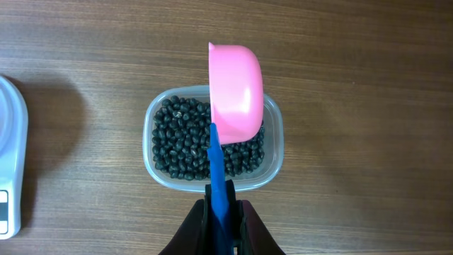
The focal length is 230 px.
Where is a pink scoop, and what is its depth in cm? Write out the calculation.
Pixel: (236, 94)
Endpoints: (234, 46), (238, 142)
Span in pixels = √((238 − 234)² + (142 − 46)²) = 96 px
True span ≈ 6.2 cm
Distance = focal length × true span / span in pixels = 230 × 6.2 / 96 = 14.9 cm
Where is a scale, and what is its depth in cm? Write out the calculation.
Pixel: (13, 107)
Endpoints: (14, 86), (14, 235)
Span in pixels = 235 − 86 = 149 px
True span ≈ 19.3 cm
Distance = focal length × true span / span in pixels = 230 × 19.3 / 149 = 29.8 cm
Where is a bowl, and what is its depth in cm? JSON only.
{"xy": [250, 180], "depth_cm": 26.1}
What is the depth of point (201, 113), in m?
0.280
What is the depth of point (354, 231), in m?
0.334
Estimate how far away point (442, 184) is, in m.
0.353
